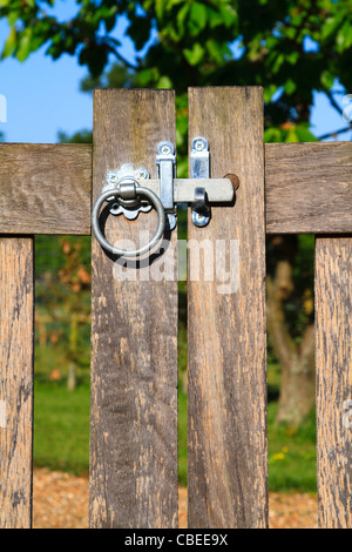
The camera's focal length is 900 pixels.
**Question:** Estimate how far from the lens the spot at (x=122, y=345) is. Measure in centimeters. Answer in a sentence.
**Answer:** In this image, the depth of the spot at (x=122, y=345) is roughly 88 cm.

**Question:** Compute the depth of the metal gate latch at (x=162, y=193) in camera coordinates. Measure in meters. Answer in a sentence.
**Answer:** In this image, the depth of the metal gate latch at (x=162, y=193) is roughly 0.88 m.

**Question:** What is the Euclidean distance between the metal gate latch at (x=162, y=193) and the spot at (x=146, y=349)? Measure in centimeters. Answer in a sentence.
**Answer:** The Euclidean distance from the metal gate latch at (x=162, y=193) to the spot at (x=146, y=349) measures 15 cm.

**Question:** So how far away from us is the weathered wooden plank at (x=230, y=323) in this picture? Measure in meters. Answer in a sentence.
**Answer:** The camera sees the weathered wooden plank at (x=230, y=323) at a depth of 0.88 m.

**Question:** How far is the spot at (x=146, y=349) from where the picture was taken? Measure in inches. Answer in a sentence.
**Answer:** The estimated depth of the spot at (x=146, y=349) from the camera is 35 in.

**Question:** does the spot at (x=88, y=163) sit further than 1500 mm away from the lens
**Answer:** No.

